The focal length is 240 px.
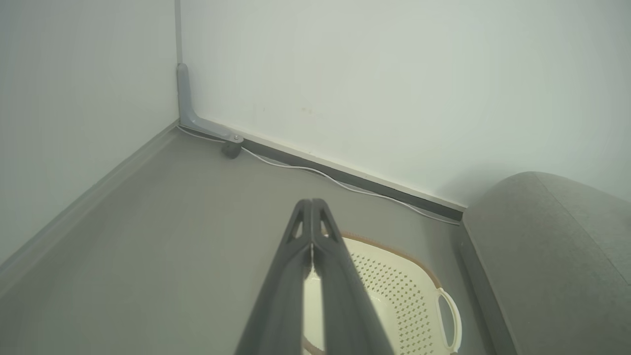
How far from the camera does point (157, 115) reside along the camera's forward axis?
647 mm

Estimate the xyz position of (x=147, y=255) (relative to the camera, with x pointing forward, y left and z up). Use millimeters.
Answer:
(503, 369, -147)

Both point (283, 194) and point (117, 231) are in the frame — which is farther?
point (283, 194)

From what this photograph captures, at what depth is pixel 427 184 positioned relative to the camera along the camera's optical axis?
2.803 ft

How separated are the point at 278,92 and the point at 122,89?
384 millimetres

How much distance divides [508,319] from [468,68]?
595 mm

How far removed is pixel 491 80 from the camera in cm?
60.7

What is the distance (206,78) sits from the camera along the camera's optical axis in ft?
2.352

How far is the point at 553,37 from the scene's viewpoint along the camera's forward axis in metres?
0.522

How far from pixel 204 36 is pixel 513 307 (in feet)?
3.279

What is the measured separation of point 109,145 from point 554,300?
37.94 inches

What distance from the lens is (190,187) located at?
2.202 feet

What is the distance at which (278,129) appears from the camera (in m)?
0.802

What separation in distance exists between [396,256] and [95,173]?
0.681 metres

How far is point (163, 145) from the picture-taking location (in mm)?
751

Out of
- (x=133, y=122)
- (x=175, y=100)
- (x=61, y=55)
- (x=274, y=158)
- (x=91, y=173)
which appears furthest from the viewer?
(x=274, y=158)

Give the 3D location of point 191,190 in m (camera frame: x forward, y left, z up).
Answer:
(0.664, 0.355, -0.008)

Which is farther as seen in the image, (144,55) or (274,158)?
(274,158)

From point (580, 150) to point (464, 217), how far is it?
395 mm

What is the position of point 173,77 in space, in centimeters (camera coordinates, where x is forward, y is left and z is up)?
(65.9, 40.9, 31.0)

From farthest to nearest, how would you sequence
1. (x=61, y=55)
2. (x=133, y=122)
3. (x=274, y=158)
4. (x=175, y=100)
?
(x=274, y=158) → (x=175, y=100) → (x=133, y=122) → (x=61, y=55)

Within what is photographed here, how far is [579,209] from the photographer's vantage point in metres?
0.476

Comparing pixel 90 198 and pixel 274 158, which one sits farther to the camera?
pixel 274 158
